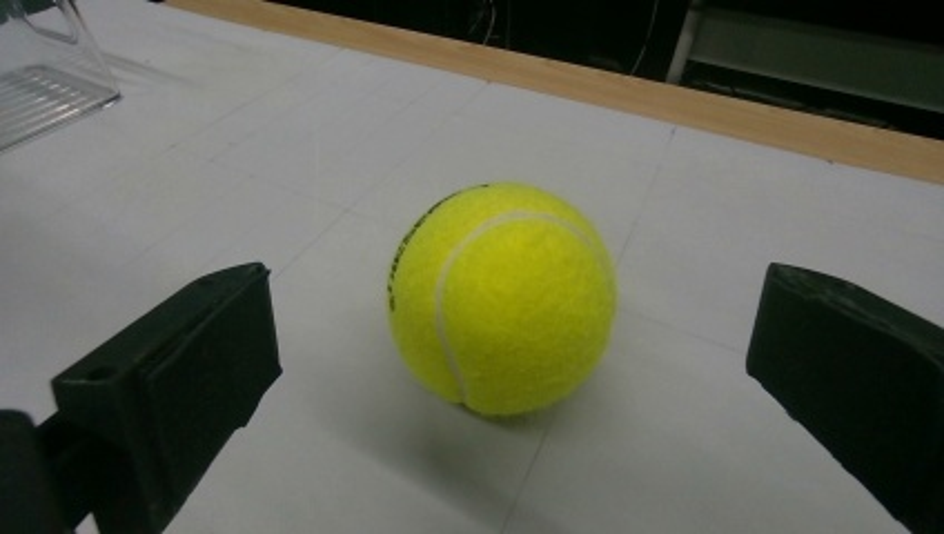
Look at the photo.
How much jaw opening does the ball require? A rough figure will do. About 0.06m
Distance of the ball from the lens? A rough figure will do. About 0.11m
